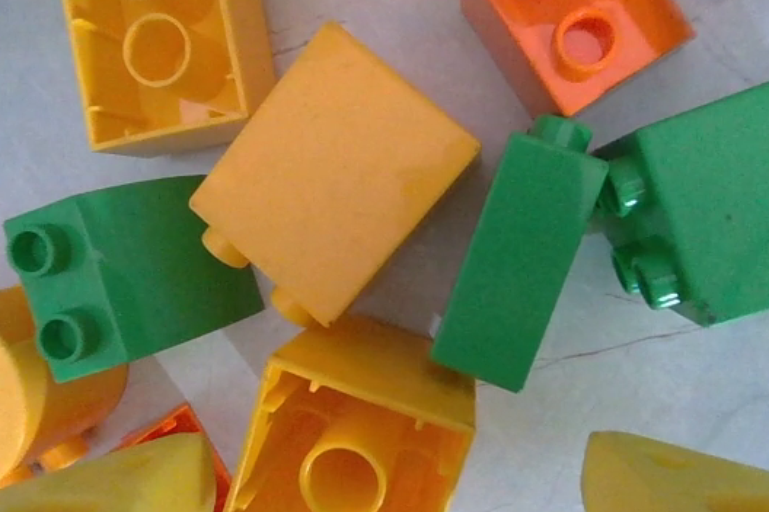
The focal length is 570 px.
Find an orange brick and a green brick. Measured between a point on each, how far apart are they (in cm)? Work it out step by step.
Orange brick: pixel (567, 5), depth: about 8.6 cm
Green brick: pixel (120, 278), depth: about 10.2 cm
Offset across the image: about 8.6 cm
Depth offset = 10.2 - 8.6 = 1.6 cm
Straight-line distance = sqrt(offset across the image^2 + depth offset^2) = sqrt(8.6^2 + 1.6^2) = 8.7 cm
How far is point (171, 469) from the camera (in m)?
0.077
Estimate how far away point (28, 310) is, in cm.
11.1
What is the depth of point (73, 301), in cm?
10.1
